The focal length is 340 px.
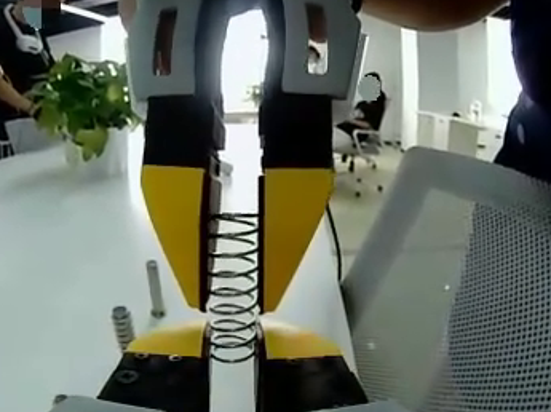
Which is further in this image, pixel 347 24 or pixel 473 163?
pixel 473 163

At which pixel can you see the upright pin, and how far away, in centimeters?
[155,286], 29.4 centimeters

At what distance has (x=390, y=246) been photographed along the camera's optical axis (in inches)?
12.74

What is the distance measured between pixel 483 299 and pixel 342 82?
0.201 meters

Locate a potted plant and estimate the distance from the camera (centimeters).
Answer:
(80, 96), 67.5 centimeters

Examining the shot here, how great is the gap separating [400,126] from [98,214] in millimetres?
4769

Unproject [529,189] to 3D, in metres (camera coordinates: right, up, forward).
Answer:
(0.180, 0.005, 0.190)

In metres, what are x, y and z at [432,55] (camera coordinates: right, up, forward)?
(2.273, 2.039, 4.083)

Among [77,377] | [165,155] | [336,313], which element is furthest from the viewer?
[336,313]

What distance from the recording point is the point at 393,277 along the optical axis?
0.308m

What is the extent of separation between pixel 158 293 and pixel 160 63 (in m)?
0.248

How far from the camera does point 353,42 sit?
0.098 m

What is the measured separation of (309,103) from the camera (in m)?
0.098

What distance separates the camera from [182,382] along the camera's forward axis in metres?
0.074

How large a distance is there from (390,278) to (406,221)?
0.187 ft

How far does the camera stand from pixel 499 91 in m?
3.561

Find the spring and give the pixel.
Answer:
(233, 304)

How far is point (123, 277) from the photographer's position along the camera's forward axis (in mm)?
370

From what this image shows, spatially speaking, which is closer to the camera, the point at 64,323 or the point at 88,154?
the point at 64,323

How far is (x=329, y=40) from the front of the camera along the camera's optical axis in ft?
0.321
